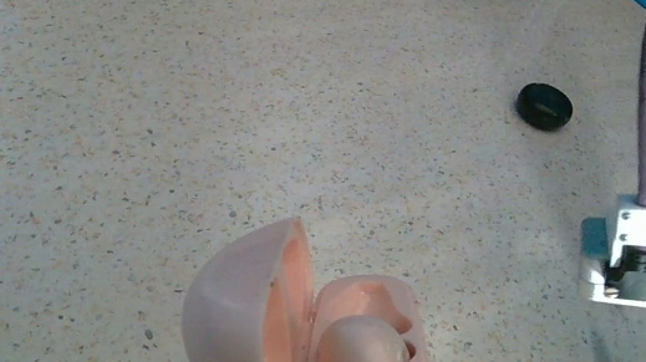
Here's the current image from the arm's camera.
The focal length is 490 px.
With x growing to the right, is centre_x minus the black puck's x less than zero?
A. yes B. no
-> A.
Of the two upright gridlines in a rule-of-thirds overlay, which one, right or left, is closer to the black puck?
A. left B. right
-> B.
